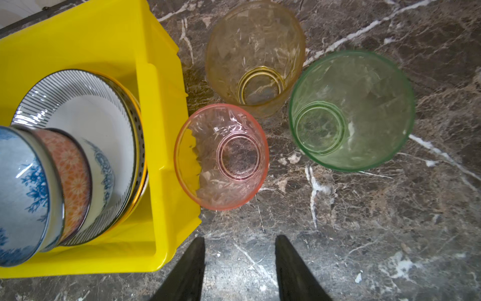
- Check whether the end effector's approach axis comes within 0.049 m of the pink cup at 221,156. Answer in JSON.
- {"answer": true}
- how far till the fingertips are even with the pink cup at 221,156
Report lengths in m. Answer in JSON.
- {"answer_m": 0.143}
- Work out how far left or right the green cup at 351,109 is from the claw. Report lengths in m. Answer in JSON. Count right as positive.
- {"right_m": 0.128}
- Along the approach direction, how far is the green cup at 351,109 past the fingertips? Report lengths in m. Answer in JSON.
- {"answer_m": 0.125}
